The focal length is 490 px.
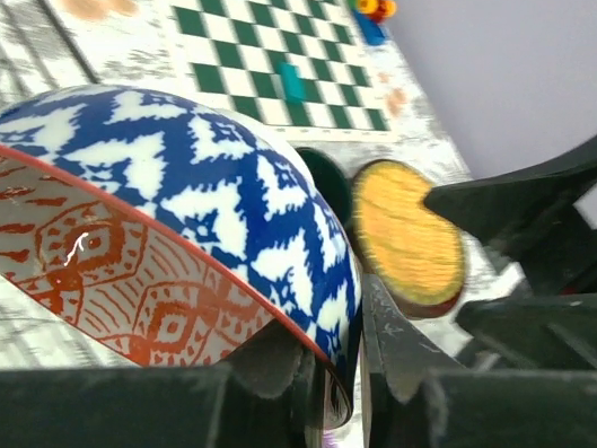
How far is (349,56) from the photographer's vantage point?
720 mm

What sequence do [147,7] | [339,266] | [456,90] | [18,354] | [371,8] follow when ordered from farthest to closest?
1. [456,90]
2. [371,8]
3. [147,7]
4. [18,354]
5. [339,266]

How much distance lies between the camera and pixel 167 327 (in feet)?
0.57

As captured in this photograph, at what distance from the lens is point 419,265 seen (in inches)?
22.06

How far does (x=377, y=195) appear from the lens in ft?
1.84

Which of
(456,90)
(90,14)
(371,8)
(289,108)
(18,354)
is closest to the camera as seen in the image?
(18,354)

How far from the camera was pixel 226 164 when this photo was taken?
95mm

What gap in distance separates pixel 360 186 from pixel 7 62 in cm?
34.3

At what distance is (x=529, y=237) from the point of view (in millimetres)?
275

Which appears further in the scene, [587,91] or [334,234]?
[587,91]

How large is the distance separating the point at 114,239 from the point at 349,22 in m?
0.69

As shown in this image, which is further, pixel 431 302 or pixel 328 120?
pixel 328 120

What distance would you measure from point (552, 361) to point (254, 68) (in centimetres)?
49.7

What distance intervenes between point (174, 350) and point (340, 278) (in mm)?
89

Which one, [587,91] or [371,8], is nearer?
[587,91]

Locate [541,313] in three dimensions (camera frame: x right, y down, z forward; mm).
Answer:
(95, 35, 180)

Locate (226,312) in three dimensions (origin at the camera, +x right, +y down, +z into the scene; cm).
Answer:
(-2.3, 2.9, 16.4)

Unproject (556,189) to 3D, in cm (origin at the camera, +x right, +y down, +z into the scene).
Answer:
(14.3, -1.9, 25.5)

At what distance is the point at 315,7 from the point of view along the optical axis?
0.72 metres

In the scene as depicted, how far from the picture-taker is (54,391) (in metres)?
0.04

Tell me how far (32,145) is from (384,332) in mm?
71

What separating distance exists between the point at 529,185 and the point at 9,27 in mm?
440

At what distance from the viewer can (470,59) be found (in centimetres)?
77.3
